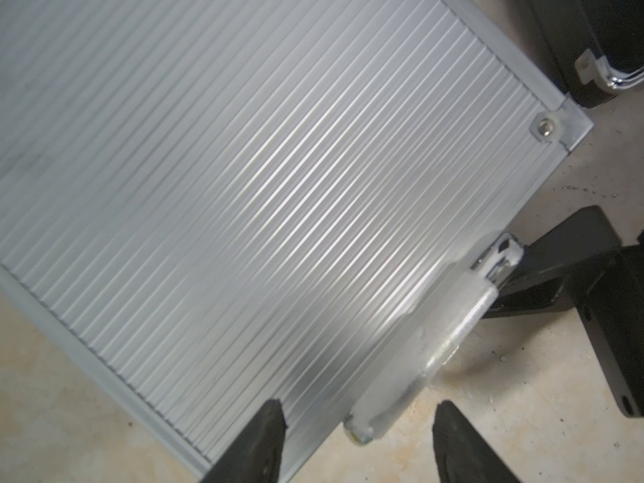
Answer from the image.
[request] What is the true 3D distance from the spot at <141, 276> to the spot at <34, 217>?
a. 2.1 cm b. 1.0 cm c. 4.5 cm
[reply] c. 4.5 cm
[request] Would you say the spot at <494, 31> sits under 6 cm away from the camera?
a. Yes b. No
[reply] b. No
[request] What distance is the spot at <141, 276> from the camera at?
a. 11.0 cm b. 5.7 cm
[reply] a. 11.0 cm
